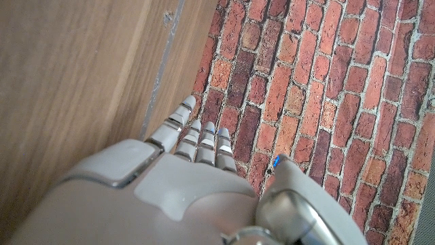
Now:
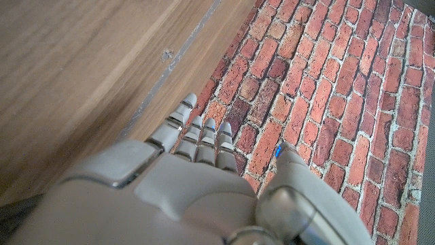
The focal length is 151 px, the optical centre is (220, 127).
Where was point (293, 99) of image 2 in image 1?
[299, 34]
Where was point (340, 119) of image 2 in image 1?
[353, 44]
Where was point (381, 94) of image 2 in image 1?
[401, 1]
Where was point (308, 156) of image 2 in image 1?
[321, 91]
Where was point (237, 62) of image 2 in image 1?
[232, 9]
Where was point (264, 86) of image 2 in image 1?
[266, 28]
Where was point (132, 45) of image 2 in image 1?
[138, 14]
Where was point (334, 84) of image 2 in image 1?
[344, 5]
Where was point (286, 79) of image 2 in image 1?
[289, 13]
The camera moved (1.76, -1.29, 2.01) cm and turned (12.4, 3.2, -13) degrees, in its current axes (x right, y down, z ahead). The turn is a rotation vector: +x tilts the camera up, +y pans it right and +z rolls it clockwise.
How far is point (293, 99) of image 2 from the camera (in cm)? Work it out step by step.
In image 1: (299, 34)
Lens distortion: small, but non-square pixels can throw off triangulation
Depth by eye: about 56.9 cm
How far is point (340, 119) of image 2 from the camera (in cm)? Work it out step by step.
In image 1: (353, 44)
Lens distortion: small, but non-square pixels can throw off triangulation
Depth by eye: about 58.5 cm
